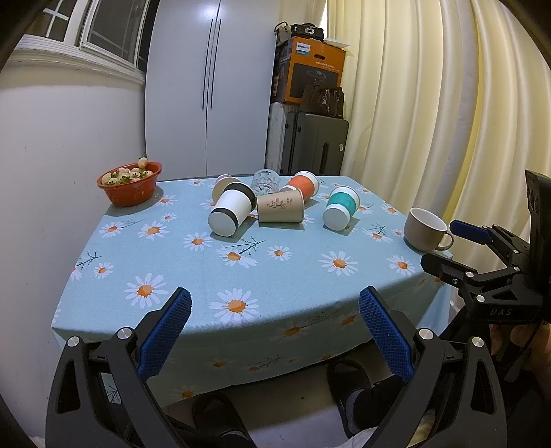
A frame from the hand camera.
Which side of the image, right or left, is nearer to the beige mug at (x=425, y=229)? right
Trading the positions of the brown paper cup at (x=284, y=206) and the beige mug, which of them, the brown paper cup at (x=284, y=206) or the beige mug, moves to the left? the beige mug
